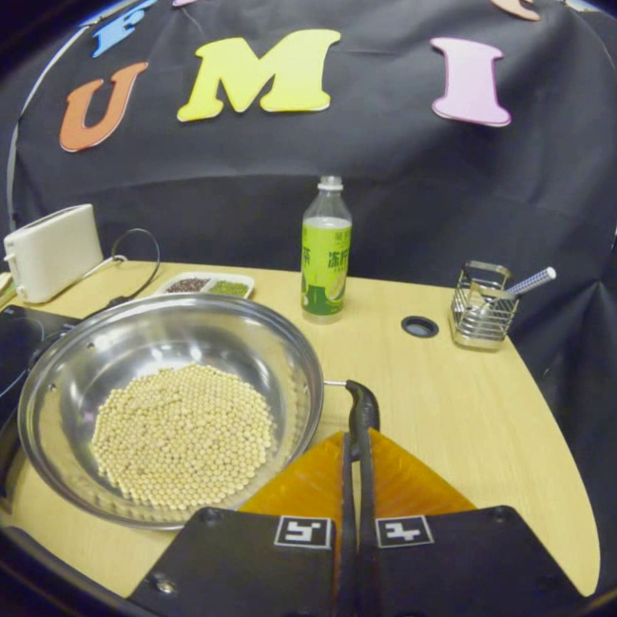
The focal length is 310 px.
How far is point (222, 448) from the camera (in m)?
0.206
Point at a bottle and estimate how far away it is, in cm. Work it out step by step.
Pixel: (325, 217)
Edges: (301, 247), (348, 250)
Span in pixels = √((348 - 301)² + (250 - 247)²) = 47 px
Real span ≈ 5.8 cm
Distance = focal length · real span / span in pixels = 310 · 5.8 / 47 = 38.3 cm
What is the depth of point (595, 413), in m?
0.561
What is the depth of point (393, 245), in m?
0.645
